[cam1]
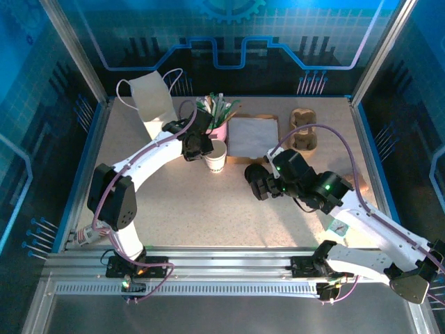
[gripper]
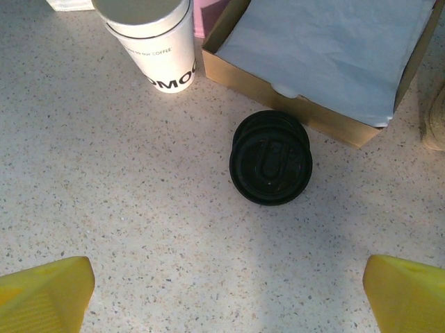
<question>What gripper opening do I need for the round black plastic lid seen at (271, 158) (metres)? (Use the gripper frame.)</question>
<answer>0.086 m.</answer>
